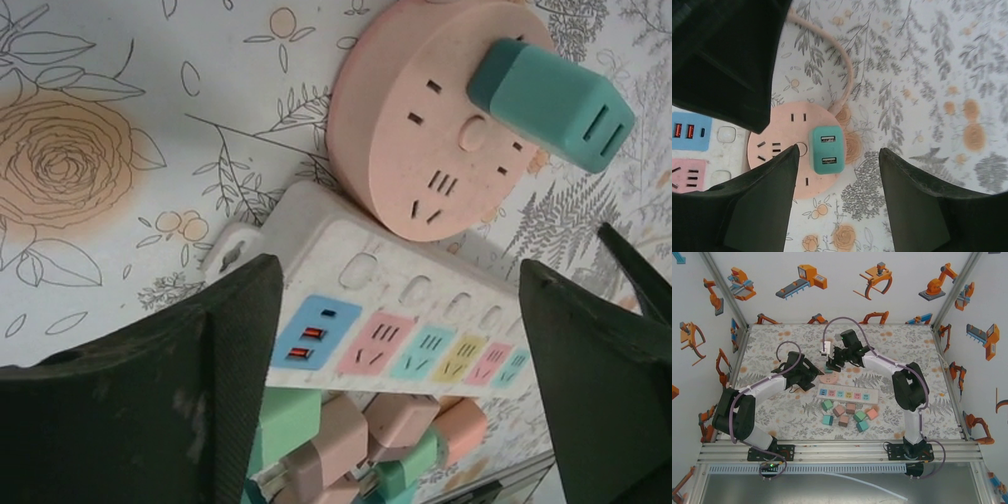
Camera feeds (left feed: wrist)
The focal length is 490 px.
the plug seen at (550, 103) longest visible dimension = 58 millimetres.
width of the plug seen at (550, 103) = 27 millimetres.
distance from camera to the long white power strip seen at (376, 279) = 201 millimetres.
